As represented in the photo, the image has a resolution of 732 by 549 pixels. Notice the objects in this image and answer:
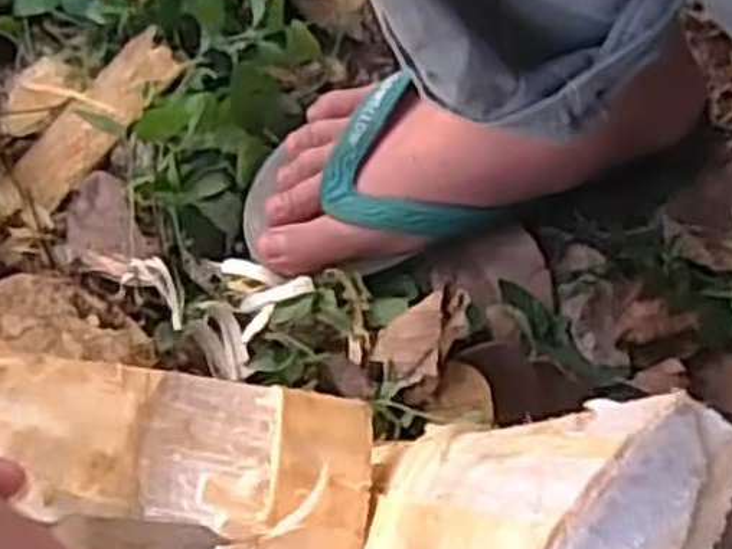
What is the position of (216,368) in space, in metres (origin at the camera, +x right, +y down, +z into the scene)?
(-0.080, 0.050, 0.555)

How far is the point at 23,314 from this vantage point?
455 mm

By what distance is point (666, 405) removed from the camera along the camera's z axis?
0.234 meters

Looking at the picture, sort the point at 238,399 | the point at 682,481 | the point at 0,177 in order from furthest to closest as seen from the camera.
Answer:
the point at 0,177, the point at 238,399, the point at 682,481

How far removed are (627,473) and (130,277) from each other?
0.382 metres

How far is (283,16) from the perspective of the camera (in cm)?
59.3

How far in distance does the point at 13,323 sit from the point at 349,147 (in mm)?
207

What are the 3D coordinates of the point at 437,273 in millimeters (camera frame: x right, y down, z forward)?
(38, -1, 584)

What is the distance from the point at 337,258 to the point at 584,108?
0.162 meters

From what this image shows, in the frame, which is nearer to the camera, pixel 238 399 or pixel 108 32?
pixel 238 399

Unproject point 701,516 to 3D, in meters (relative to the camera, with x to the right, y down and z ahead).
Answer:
(0.069, 0.051, 0.232)

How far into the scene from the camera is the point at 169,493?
39.5 cm

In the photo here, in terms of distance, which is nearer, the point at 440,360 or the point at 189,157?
the point at 440,360

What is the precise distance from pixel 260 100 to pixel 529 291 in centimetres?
18.4

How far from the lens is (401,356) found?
534 mm

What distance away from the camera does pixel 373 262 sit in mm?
571

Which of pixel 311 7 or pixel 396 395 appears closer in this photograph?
pixel 396 395

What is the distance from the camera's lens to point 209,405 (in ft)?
1.332

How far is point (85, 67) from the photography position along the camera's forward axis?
1.944ft

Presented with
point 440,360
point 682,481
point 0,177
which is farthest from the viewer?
point 0,177

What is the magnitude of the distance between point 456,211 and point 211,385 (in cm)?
19.4

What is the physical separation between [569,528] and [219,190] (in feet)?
1.269

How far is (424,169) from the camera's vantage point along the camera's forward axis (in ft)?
1.802
